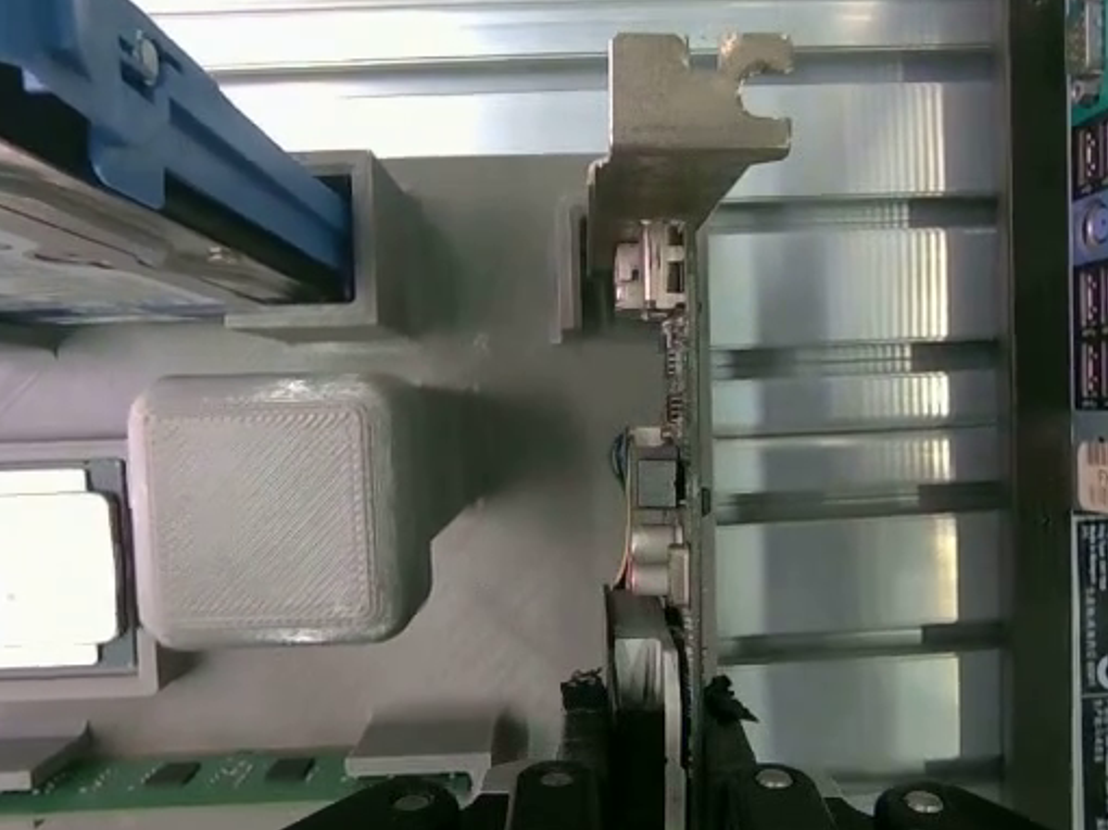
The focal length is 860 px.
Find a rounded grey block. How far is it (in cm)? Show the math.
Location: (279, 507)
Endpoints: (283, 377), (292, 645)
Size in the image = sqrt((292 - 283)**2 + (645 - 377)**2) = 268 px
True size ~ 2.8 cm
Distance from the camera = focal length * true size / size in the image = 860 * 2.8 / 268 = 9.0 cm
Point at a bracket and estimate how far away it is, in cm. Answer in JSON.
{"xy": [683, 133], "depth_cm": 10.6}
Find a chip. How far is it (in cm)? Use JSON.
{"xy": [29, 568], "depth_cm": 20.8}
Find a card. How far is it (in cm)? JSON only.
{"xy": [670, 463], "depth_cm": 15.1}
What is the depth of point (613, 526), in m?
0.232
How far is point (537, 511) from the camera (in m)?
0.231
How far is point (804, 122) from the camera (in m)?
0.234
